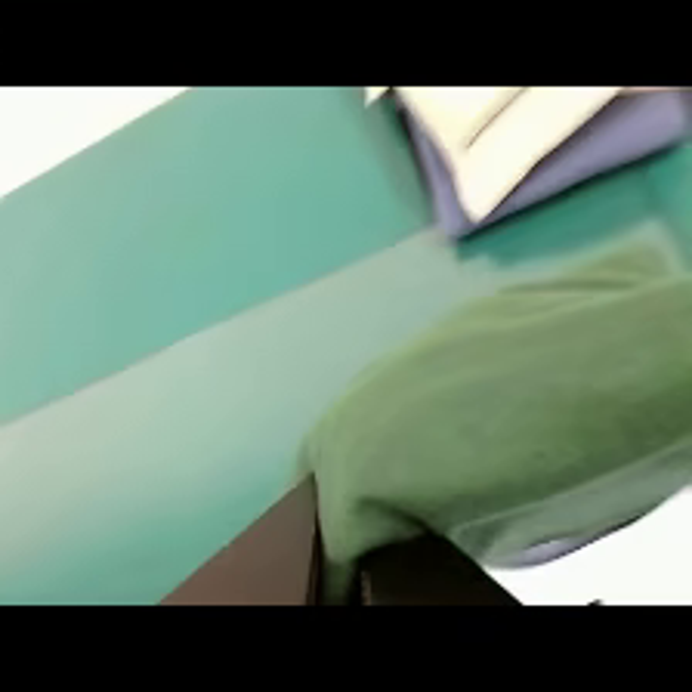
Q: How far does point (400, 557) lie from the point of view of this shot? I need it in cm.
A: Somewhere near 12.3 cm.
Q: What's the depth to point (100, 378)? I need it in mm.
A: Point (100, 378) sits about 674 mm away.
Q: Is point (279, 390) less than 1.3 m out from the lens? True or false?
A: True
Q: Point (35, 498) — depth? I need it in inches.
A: Maybe 25.3 in.
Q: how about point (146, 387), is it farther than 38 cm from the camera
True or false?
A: True
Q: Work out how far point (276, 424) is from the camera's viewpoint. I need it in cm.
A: The camera is 56.7 cm from point (276, 424).
